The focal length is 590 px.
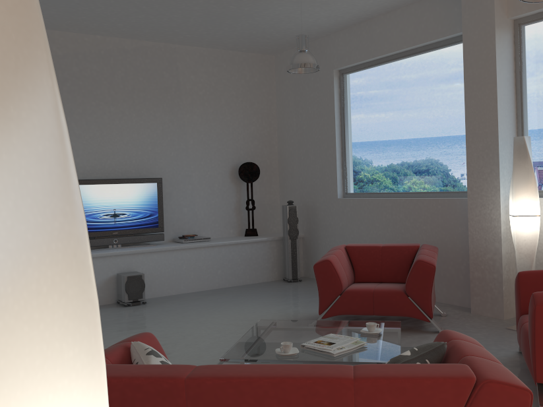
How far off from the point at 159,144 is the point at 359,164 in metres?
2.85

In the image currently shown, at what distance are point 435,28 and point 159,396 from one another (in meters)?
5.66

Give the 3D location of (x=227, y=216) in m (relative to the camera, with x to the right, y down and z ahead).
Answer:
(-0.66, 0.19, 8.95)

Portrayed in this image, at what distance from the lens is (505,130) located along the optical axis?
226 inches

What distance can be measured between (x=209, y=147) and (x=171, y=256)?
6.10 feet

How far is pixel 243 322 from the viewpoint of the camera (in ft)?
20.0

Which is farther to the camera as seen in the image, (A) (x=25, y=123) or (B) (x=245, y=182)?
(B) (x=245, y=182)

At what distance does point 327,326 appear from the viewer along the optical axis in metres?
4.56

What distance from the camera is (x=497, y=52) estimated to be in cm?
568

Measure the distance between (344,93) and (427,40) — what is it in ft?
5.60

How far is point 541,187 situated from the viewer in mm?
5688

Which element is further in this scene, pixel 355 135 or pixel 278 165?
pixel 278 165

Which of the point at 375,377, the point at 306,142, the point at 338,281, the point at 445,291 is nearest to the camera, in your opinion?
the point at 375,377

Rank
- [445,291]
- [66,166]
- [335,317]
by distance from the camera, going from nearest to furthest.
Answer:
[66,166], [335,317], [445,291]

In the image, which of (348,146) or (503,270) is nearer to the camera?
(503,270)

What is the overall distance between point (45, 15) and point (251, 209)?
151 inches

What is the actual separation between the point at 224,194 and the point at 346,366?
22.5 feet

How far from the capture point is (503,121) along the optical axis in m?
5.73

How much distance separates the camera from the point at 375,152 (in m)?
7.67

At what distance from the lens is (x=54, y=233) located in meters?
0.52

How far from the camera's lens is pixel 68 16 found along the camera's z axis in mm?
6999

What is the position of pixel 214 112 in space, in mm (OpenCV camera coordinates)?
(-854, -1373, 8822)

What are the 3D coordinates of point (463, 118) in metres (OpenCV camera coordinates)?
(2.14, -0.95, 6.44)
